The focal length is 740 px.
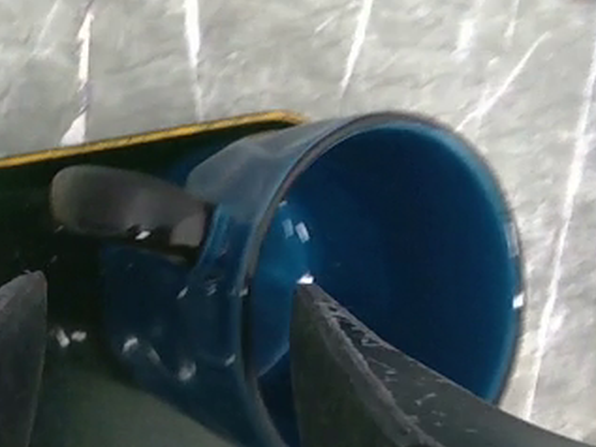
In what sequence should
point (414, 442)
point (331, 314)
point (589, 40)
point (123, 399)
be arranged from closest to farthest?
point (414, 442), point (331, 314), point (123, 399), point (589, 40)

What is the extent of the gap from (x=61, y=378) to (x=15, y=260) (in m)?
0.038

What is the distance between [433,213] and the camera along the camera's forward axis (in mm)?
200

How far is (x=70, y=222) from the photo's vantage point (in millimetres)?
144

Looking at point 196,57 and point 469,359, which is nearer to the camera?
point 469,359

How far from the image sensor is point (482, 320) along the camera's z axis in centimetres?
20.2

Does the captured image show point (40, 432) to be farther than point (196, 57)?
No

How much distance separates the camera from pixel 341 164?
206 mm

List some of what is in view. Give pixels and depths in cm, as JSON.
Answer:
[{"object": "handle", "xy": [132, 209], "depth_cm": 14.4}, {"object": "navy cup", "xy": [388, 241], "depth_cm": 21.7}]

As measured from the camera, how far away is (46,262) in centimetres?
21.0

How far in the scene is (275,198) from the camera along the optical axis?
15.3cm

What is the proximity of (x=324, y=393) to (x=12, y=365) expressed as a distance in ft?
0.171

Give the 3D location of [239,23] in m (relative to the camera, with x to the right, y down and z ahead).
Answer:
(-0.020, -0.069, 0.251)

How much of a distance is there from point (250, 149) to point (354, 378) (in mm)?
90

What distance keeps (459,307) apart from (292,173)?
7.5cm

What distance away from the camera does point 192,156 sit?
0.219m

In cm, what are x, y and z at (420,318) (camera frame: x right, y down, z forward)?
(3.4, 2.7, 21.6)

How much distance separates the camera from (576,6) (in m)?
0.370
